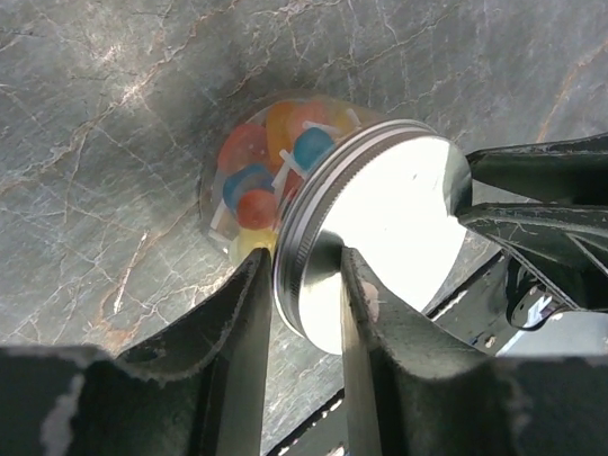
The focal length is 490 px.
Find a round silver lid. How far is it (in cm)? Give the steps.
Pixel: (380, 197)
Edge pixels: (305, 335), (438, 136)
Size in the image = √((438 − 305)² + (335 − 136)²) = 239 px
Actual size ≈ 7.4 cm
Depth = focal length × actual size / size in the image = 490 × 7.4 / 239 = 15.2 cm
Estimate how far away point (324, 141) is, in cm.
15.5
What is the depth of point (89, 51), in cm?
14.3
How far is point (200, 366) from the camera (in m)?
0.06
